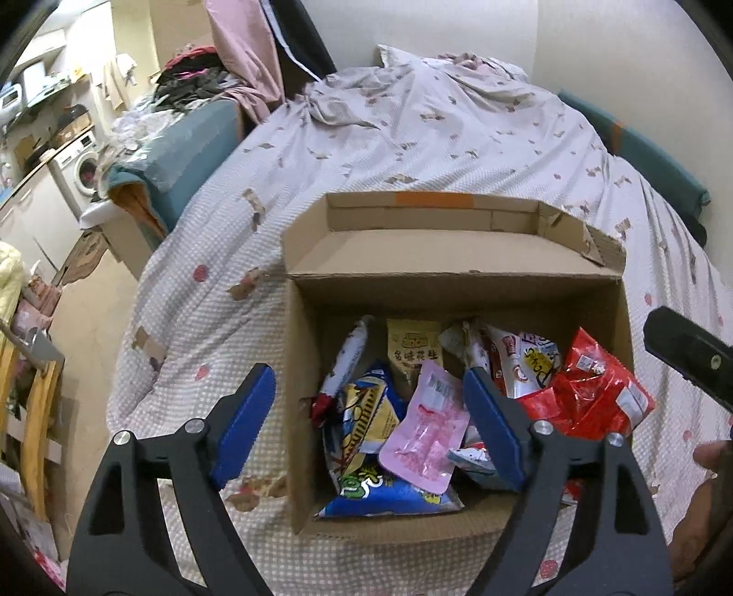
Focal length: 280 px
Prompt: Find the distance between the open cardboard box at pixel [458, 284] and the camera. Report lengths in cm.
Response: 19.5 centimetres.

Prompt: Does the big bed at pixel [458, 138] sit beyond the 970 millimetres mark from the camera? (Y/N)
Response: N.

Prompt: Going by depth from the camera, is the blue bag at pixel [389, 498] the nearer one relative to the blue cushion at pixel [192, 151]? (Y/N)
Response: Y.

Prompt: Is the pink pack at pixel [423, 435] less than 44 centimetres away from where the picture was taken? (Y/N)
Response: Y.

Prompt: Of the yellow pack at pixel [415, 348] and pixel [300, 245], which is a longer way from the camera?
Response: The yellow pack at pixel [415, 348].

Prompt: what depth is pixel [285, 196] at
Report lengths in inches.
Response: 18.2 inches.

